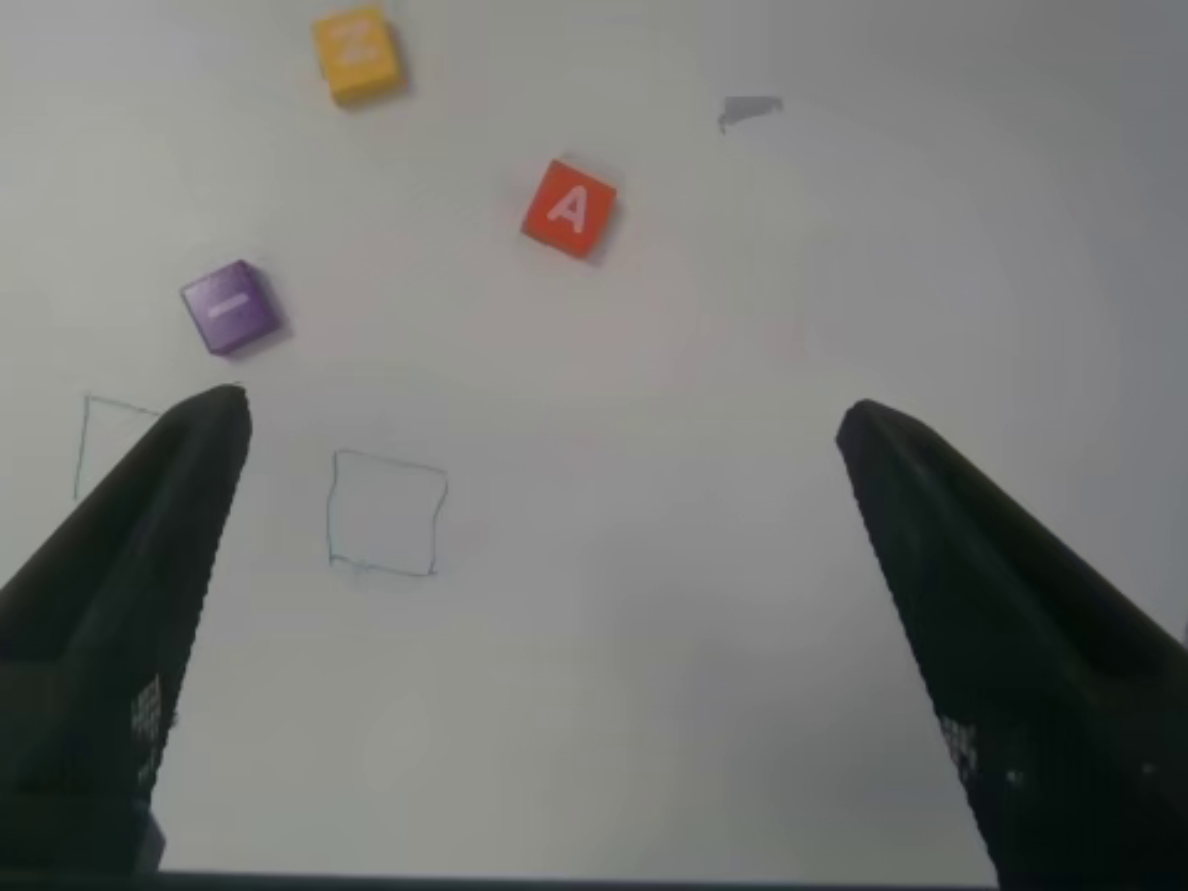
**Would the yellow cube @ 357,58 have to move rightward in the image to sit directly above or below the block @ 572,201?**
yes

**From the camera's view, the yellow cube @ 357,58 is on which side of the block @ 572,201: left or right?**
left

